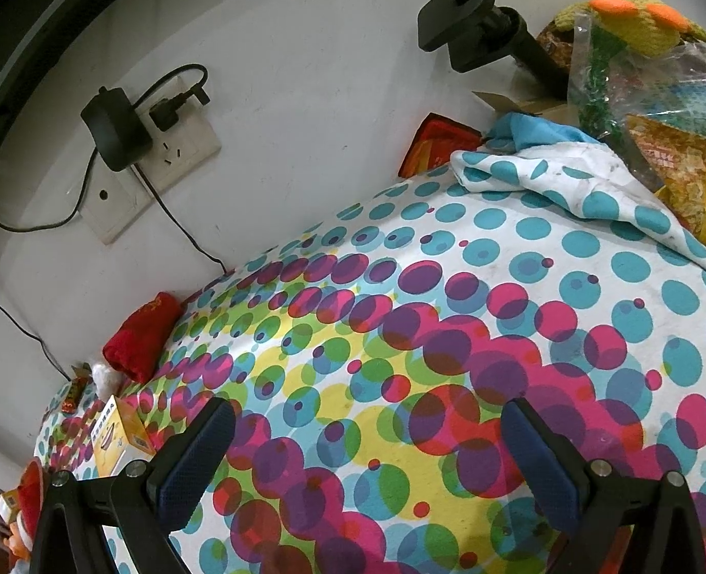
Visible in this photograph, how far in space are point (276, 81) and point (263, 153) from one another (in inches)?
2.69

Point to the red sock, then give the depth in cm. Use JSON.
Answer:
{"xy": [143, 335], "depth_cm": 25.8}

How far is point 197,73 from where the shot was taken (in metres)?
0.201

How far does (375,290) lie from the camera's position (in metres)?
0.199

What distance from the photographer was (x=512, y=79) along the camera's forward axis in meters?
0.247

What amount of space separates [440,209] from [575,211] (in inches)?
4.11

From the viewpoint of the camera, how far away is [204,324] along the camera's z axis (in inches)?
10.78

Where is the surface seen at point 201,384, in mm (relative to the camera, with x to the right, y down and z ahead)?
(-115, 71, 211)

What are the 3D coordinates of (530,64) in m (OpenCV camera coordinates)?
(0.152, -0.202, 0.195)

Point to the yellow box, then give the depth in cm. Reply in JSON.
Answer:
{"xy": [117, 435], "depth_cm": 16.9}

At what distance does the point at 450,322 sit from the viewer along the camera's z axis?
155mm

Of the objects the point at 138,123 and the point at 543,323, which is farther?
the point at 138,123

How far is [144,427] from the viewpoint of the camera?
209 mm

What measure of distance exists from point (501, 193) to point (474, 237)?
57mm

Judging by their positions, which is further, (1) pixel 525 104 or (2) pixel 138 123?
(1) pixel 525 104

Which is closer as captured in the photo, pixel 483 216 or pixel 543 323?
pixel 543 323

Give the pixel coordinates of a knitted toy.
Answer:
(641,27)

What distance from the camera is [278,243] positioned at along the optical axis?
1.038ft

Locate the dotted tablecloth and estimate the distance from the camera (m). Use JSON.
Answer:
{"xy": [420, 371], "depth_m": 0.143}

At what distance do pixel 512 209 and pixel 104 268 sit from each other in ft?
1.335

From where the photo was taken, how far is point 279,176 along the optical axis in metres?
0.277

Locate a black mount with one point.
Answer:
(477, 32)
